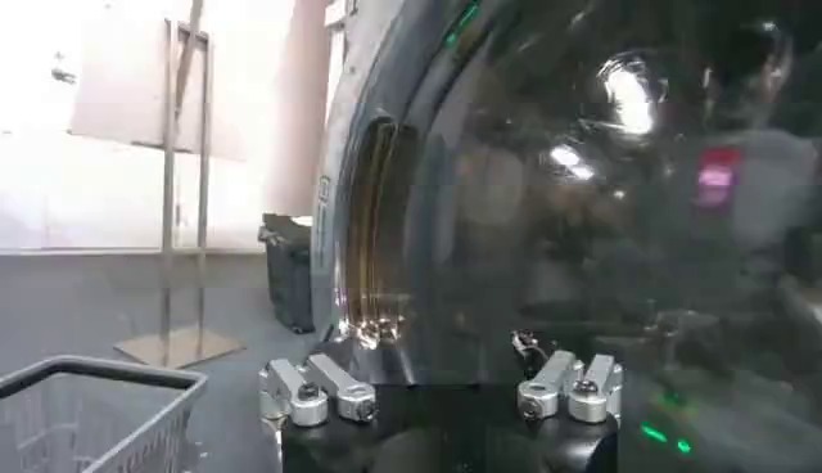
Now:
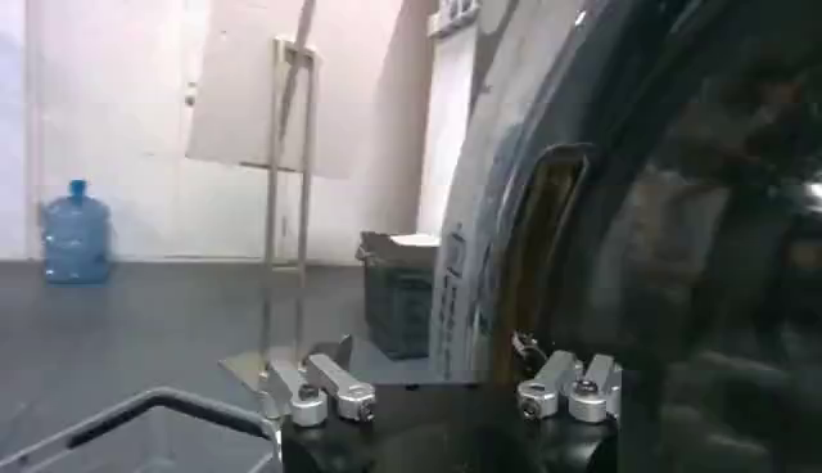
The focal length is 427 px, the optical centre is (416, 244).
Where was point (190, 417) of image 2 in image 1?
[97, 379]
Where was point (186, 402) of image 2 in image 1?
[92, 366]
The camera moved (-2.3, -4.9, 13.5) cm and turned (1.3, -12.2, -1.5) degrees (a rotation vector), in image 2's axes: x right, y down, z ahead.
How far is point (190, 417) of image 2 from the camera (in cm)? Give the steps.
Match in image 1: (97, 379)
Lens distortion: small
With the camera's turn undone = (97, 379) rotated by (-1.3, 12.2, 1.5) degrees = (216, 366)
Parallax in y = 366 - 417 = -51 px
Pixels from centre = 366 - 244 = 122 px
Depth = (focal length · move down - pixels from centre · move ahead) / parallax = (427 · (-4.9) - 122 · 13.5) / (-51) = (-2092.3 - 1647) / (-51) = -3739.3 / (-51) = 73.3 cm
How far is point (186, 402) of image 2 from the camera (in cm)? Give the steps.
Match in image 1: (92, 366)
Lens distortion: small
With the camera's turn undone = (92, 366) rotated by (-1.3, 12.2, 1.5) degrees = (213, 354)
Parallax in y = 354 - 402 = -48 px
Pixels from centre = 354 - 244 = 110 px
Depth = (focal length · move down - pixels from centre · move ahead) / parallax = (427 · (-4.9) - 110 · 13.5) / (-48) = (-2092.3 - 1485) / (-48) = -3577.3 / (-48) = 74.5 cm
